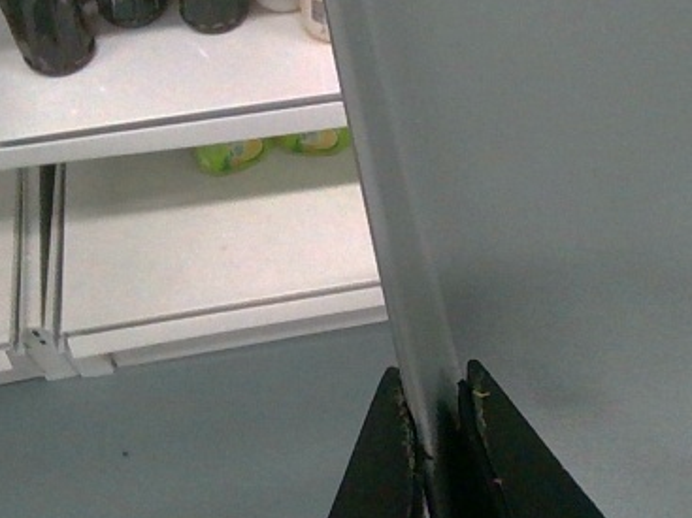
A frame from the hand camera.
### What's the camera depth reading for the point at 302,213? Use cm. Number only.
91.4

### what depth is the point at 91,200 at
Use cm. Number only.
92.6

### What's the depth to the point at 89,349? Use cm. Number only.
85.1

